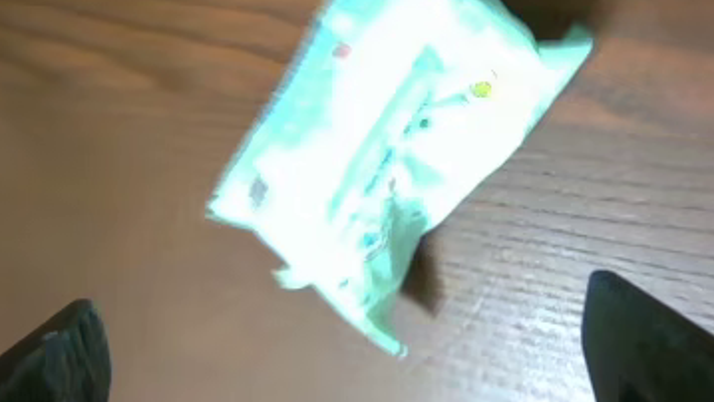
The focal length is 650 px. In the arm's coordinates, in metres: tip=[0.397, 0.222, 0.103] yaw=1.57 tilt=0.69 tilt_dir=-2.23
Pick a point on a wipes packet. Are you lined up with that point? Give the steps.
Wipes packet: at (418, 90)
Going straight down, the gripper lands at: (538, 219)
Offset right in the picture ≈ -0.023 m
Offset up in the picture ≈ 0.037 m
Picture right, in the arm's axes = (cos(yaw), sin(yaw)) = (cos(1.57), sin(1.57)) = (0.001, 1.000)
Picture up, in the arm's axes = (-sin(yaw), cos(yaw)) = (-1.000, 0.001)
Move = offset right × picture right + offset up × picture up = -0.023 × (0.001, 1.000) + 0.037 × (-1.000, 0.001) = (-0.037, -0.023) m
Goal = tip + move = (0.397, 0.222) + (-0.037, -0.023) = (0.360, 0.199) m
Length of the move = √((-0.037)² + (-0.023)²) = 0.044 m
Lined up (within 0.02 m)? 0.044 ≥ 0.02, so no
